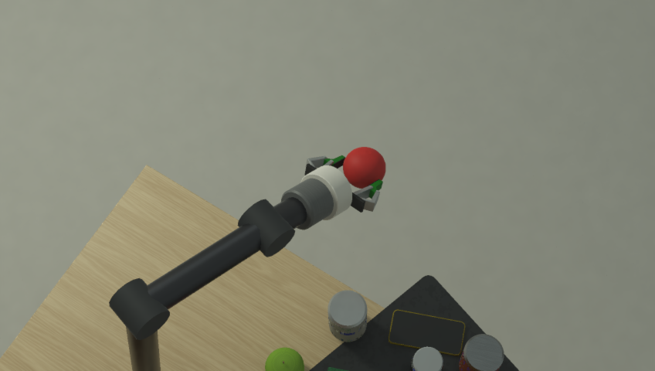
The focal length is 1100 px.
Prompt: Is the surface at (548, 328) further back in the scene than the surface at (415, 369)? (Y/N)
Response: Y

Prompt: distance the surface at (548, 328) and the can at (347, 315)
In meters, please.
Response: 1.02

Prompt: Next, the distance between the phone at (426, 332) and the surface at (178, 232). In meters, please.
Response: 0.54

Prompt: How far from the camera would you say the can at (347, 315) is? In meters, please.
Response: 2.06

Prompt: Could you figure out which of the phone at (426, 332) and the surface at (265, 222) is farther away?
Response: phone at (426, 332)

